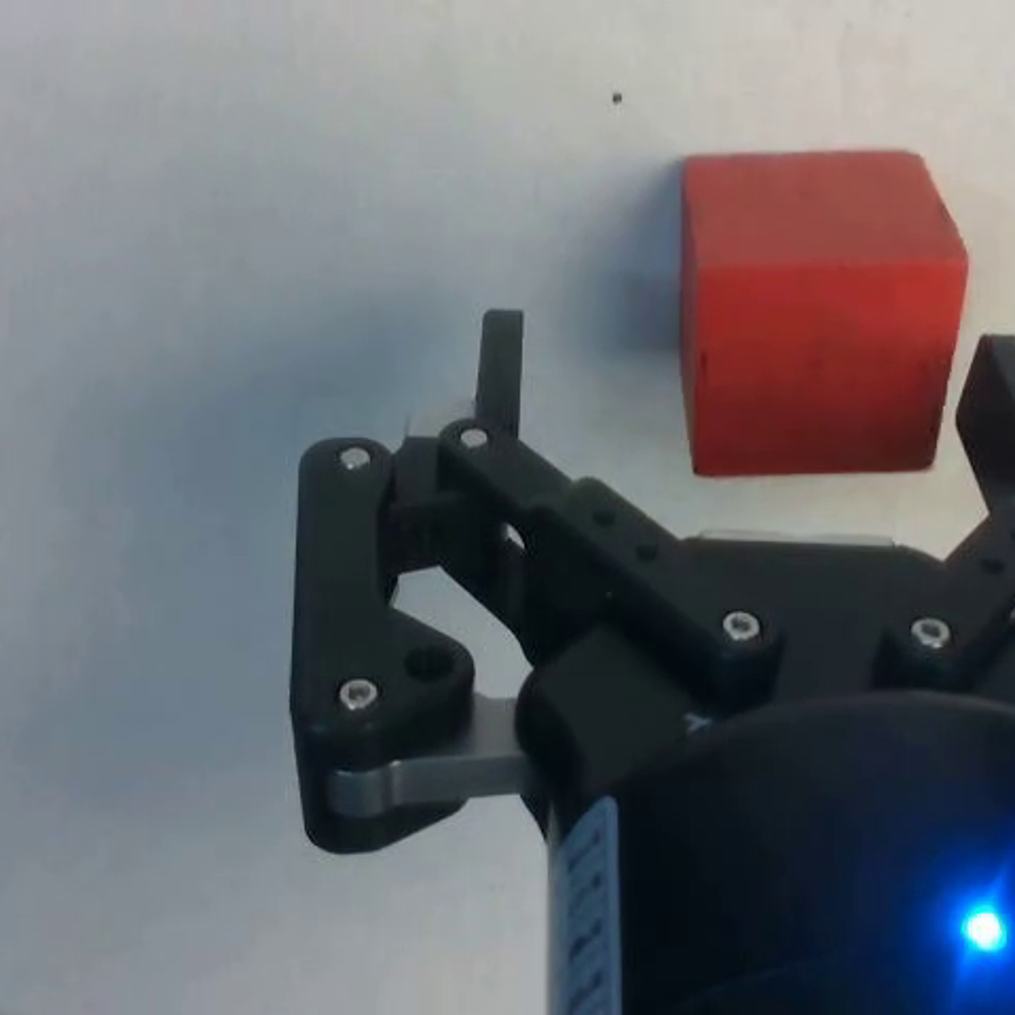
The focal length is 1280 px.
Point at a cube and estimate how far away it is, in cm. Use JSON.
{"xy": [815, 309], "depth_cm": 23.6}
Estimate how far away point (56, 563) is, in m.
0.342
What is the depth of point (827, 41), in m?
0.258
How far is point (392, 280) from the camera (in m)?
0.290
